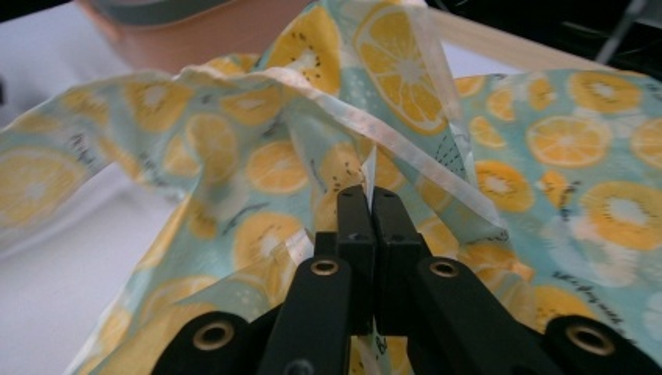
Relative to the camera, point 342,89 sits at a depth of 0.136 m.
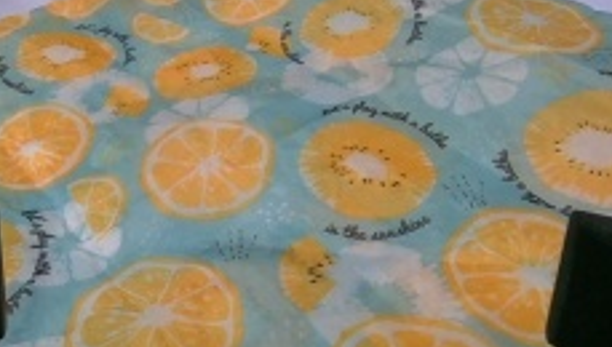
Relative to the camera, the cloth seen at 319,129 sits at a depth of 0.236 m.
